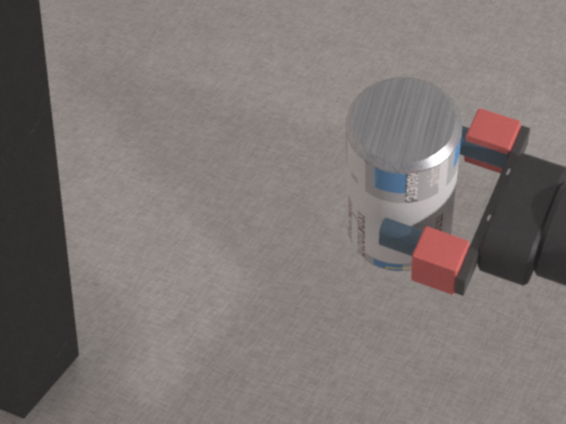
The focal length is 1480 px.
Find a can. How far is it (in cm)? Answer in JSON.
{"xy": [400, 163], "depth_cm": 82.1}
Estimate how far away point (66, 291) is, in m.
1.925
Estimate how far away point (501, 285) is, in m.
2.134
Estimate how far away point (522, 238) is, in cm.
83.8
